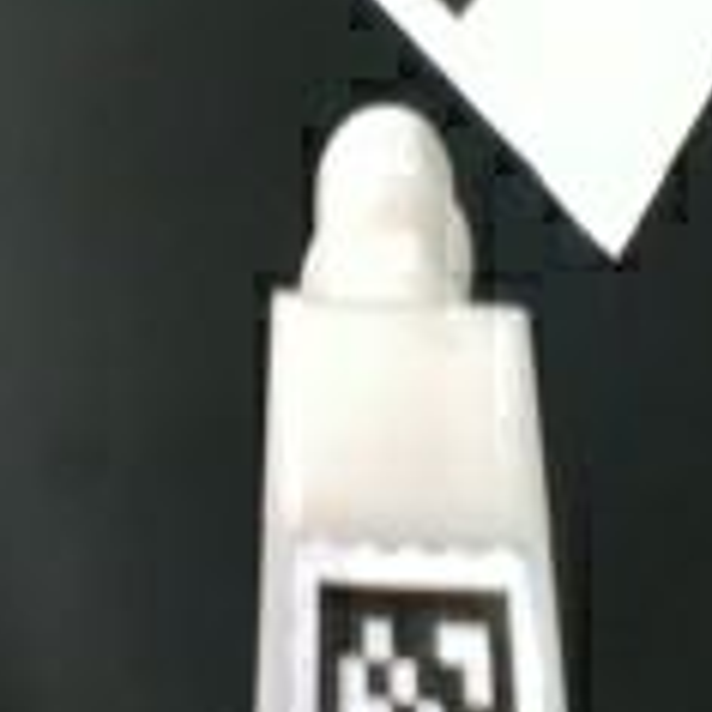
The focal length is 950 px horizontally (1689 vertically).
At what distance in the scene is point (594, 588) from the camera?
0.17 m

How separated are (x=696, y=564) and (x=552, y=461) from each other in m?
0.03

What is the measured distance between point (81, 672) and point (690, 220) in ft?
0.44

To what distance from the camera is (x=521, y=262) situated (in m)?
0.20

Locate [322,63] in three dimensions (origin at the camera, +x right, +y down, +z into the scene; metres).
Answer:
(-0.007, -0.037, 0.212)

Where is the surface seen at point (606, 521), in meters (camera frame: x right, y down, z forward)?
(0.045, 0.017, 0.173)

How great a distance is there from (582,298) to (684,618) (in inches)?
1.69

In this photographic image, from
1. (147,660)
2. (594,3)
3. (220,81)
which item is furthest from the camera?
(594,3)

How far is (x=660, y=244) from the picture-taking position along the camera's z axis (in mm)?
200

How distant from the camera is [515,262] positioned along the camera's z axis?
0.19 meters

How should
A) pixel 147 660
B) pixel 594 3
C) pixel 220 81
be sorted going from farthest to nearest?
1. pixel 594 3
2. pixel 220 81
3. pixel 147 660

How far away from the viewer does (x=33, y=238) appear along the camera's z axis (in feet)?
0.61

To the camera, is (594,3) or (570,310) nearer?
(570,310)

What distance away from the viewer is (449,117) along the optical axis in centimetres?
20.9

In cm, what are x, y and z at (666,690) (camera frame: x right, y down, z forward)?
(5.3, 3.2, 16.1)

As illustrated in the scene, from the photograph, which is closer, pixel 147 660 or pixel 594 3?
pixel 147 660

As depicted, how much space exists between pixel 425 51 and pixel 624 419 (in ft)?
0.22

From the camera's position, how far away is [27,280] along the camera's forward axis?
0.597 feet

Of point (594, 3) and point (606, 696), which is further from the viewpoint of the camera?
point (594, 3)

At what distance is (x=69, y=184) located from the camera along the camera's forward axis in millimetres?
192

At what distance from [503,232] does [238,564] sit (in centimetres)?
7.0

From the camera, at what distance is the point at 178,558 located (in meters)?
0.16

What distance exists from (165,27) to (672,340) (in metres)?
0.12
